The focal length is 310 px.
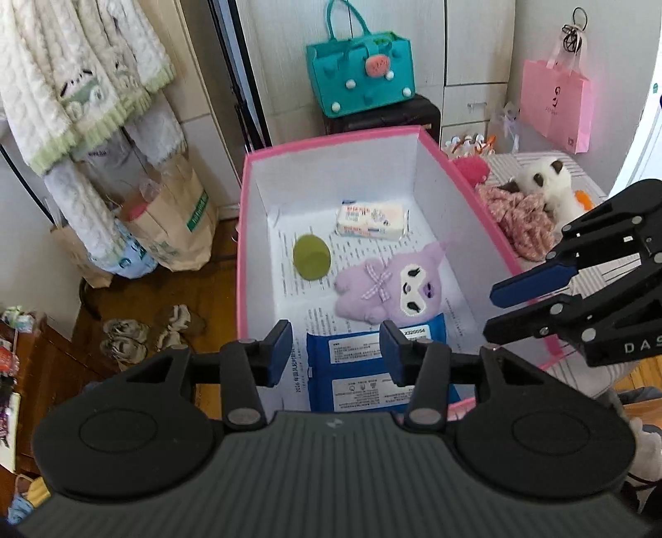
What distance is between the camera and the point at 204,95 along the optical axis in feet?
3.070

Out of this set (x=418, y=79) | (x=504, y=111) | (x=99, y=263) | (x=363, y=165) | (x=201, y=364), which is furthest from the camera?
(x=504, y=111)

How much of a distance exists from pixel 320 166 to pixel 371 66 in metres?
0.568

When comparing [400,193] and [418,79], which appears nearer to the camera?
[400,193]

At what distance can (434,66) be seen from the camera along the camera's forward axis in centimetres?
94.4

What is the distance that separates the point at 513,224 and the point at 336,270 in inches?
8.59

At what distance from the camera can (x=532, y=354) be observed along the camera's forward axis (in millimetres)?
182

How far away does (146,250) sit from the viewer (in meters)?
0.958

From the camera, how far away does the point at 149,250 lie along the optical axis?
93.2 cm

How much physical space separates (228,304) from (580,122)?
1.398 metres

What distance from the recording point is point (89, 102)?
0.485 metres

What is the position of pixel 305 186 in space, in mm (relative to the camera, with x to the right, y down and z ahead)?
(-34, -84, 368)

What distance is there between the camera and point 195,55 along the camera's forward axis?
811 millimetres

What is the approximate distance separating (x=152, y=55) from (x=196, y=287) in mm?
897

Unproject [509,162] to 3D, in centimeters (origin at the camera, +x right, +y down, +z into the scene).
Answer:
(30.3, -16.0, 45.3)

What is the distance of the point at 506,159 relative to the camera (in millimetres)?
459

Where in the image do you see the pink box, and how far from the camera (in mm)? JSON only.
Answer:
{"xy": [244, 215], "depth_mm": 268}

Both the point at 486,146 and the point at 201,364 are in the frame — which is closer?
the point at 201,364
